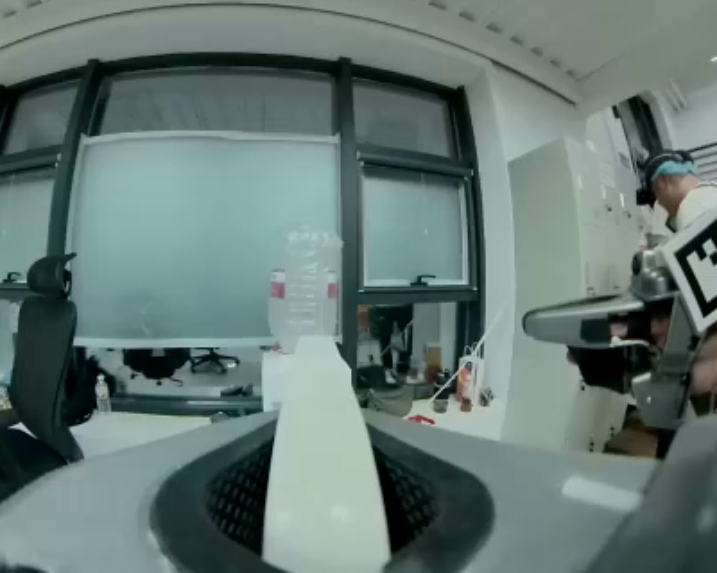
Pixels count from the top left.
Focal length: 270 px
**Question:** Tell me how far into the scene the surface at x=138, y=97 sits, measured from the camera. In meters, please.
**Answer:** 1.160m

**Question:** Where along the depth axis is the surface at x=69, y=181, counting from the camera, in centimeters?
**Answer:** 95.8cm

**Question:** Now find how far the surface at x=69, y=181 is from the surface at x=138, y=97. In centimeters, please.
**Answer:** 71.4cm

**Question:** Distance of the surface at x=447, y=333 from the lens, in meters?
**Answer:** 2.066m

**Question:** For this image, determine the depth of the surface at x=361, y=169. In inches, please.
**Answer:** 61.7in

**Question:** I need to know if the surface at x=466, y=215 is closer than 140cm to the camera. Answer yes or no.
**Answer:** No

